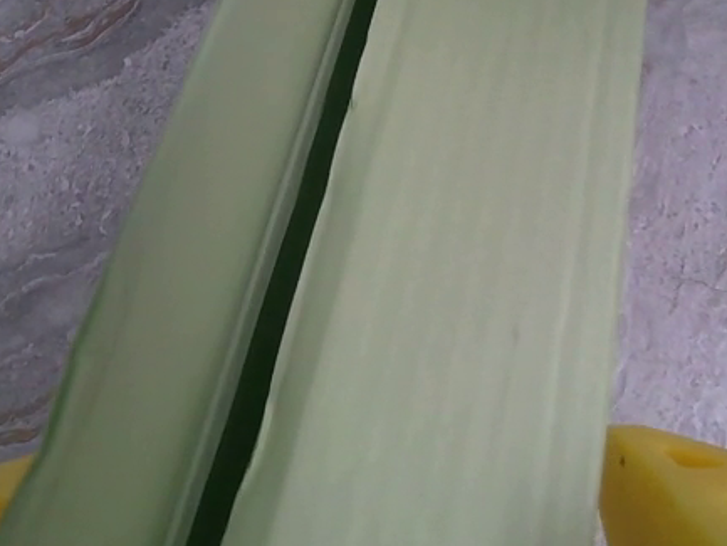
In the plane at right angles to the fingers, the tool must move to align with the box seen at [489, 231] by 1.2cm right and 3.5cm up.
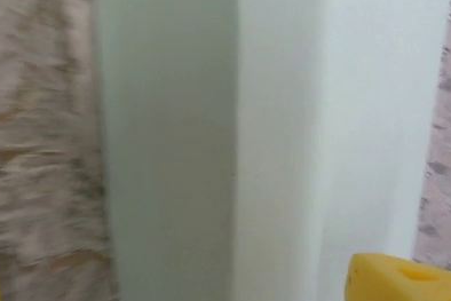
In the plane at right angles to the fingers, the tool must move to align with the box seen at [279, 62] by 2.0cm right and 4.4cm up.
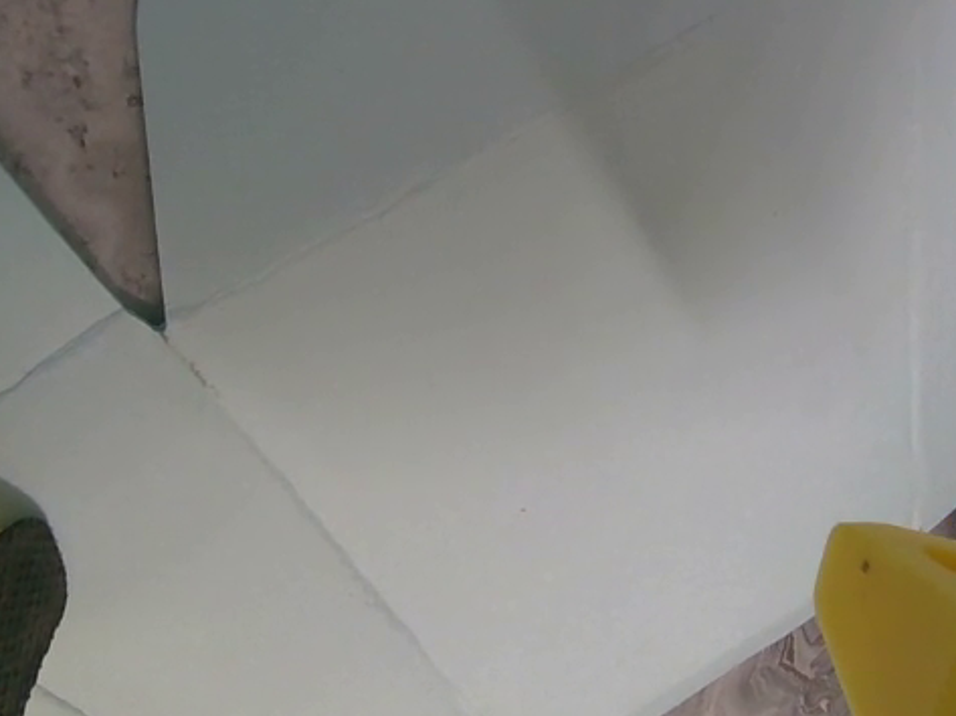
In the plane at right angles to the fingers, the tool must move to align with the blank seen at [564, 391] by 2.1cm right and 0.3cm up.
